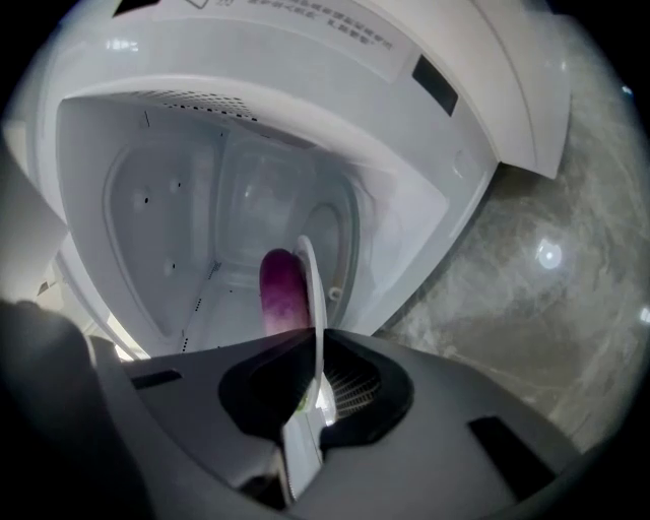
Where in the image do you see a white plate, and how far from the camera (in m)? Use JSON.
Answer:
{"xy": [311, 288], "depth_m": 0.115}

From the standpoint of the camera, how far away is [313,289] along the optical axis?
0.367 ft

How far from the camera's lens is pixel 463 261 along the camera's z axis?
0.085 metres

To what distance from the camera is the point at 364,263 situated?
0.109 meters

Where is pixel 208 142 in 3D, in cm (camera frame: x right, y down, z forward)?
(-17.1, -17.0, 16.3)

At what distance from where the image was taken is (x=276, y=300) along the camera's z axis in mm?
118

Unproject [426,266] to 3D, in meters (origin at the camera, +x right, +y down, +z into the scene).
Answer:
(0.062, 0.006, 0.084)

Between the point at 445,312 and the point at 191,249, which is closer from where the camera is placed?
the point at 445,312

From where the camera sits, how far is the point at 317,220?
0.727 feet

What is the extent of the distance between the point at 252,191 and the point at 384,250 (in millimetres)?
273

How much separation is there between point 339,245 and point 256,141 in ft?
0.764

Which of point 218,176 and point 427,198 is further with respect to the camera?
point 218,176

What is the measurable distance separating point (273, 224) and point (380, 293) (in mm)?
271

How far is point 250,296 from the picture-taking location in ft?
1.044

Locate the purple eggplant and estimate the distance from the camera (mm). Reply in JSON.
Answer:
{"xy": [278, 288], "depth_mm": 118}

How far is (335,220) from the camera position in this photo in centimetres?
17.0

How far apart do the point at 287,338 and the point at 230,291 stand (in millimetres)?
281

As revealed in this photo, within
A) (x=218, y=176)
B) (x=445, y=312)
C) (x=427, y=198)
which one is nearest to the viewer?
(x=427, y=198)

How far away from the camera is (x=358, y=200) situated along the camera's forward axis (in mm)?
123
